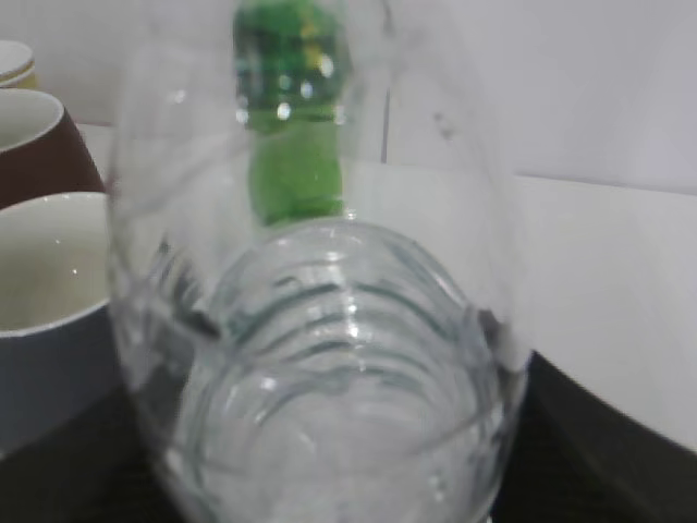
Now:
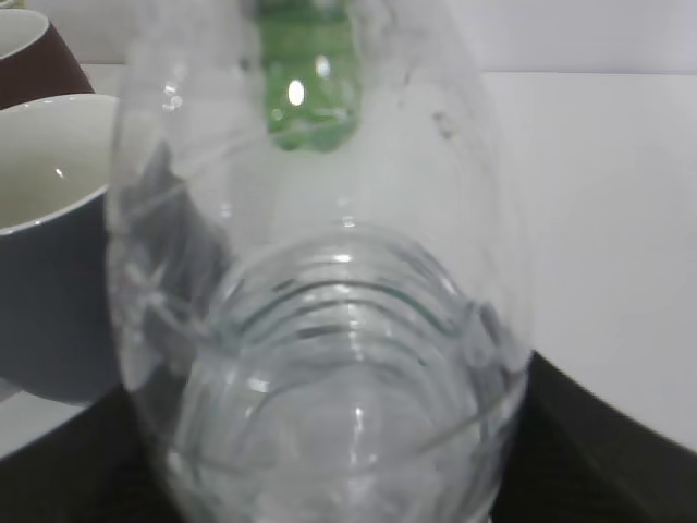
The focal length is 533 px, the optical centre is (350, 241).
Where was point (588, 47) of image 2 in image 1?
[547, 151]
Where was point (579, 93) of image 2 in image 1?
[537, 194]
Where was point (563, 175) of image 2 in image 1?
[517, 275]
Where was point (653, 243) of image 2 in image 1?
[591, 349]
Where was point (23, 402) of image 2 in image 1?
hidden
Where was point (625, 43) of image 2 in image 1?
[580, 151]
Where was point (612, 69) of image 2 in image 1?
[567, 172]
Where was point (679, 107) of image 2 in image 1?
[622, 217]
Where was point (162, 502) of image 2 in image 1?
on the gripper
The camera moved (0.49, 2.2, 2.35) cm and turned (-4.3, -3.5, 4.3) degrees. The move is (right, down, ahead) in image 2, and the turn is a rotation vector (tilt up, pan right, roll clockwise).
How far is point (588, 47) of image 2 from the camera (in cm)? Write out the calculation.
Match in image 1: (547, 151)
Lens distortion: small
Corrected for the turn = (547, 151) rotated by (4.3, 3.5, -4.3) degrees = (579, 90)
Disparity in y = 90 - 47 = 43 px
Pixels from centre = 90 - 241 = -151 px
Depth = (focal length * move down - pixels from centre * move ahead) / disparity = (533 * 2.2 - (-151) * 2.35) / 43 = (1172.6 - (-354.85)) / 43 = 1527.45 / 43 = 35.5 cm
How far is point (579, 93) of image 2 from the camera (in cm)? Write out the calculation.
Match in image 1: (537, 194)
Lens distortion: small
Corrected for the turn = (537, 194) rotated by (4.3, 3.5, -4.3) degrees = (571, 136)
Disparity in y = 136 - 93 = 43 px
Pixels from centre = 136 - 241 = -105 px
Depth = (focal length * move down - pixels from centre * move ahead) / disparity = (533 * 2.2 - (-105) * 2.35) / 43 = (1172.6 - (-246.75)) / 43 = 1419.35 / 43 = 33.0 cm
